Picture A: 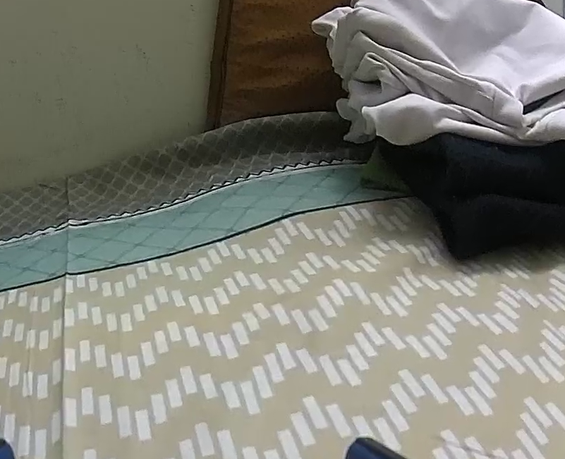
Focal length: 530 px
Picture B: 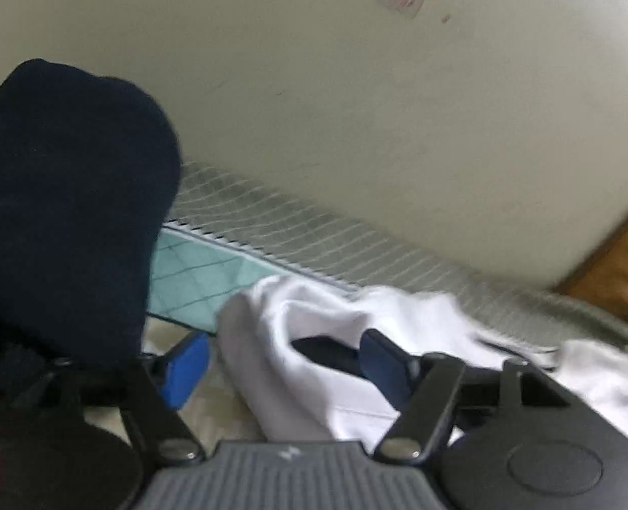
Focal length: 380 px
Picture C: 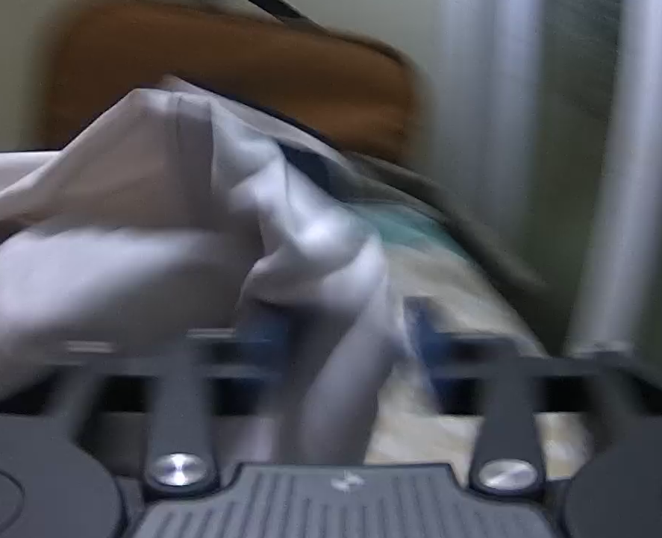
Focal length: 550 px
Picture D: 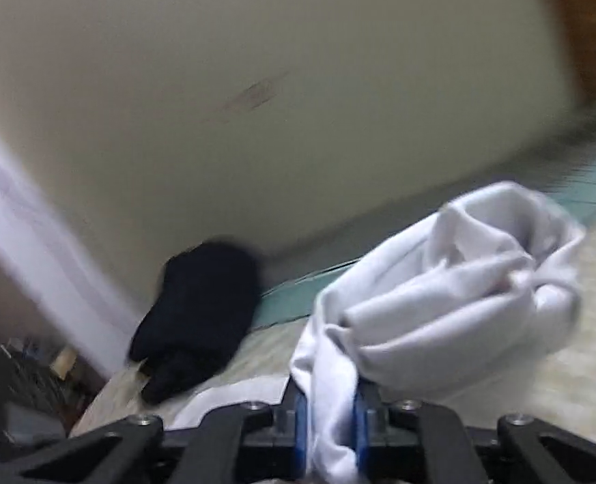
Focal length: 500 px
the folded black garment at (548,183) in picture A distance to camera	27.2 cm
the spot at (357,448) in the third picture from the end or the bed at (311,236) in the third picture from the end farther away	the bed at (311,236) in the third picture from the end
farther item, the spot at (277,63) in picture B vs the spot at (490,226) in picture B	the spot at (490,226) in picture B
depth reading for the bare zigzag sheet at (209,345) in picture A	21.7 cm
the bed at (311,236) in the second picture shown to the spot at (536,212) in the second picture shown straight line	24.0 cm
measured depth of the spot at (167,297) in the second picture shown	19.7 cm
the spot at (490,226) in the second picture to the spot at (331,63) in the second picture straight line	22.1 cm
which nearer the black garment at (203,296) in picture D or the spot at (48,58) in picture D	the black garment at (203,296) in picture D
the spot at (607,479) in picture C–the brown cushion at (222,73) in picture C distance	48.6 cm
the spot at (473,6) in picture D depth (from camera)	39.9 cm
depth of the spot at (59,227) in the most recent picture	90.2 cm
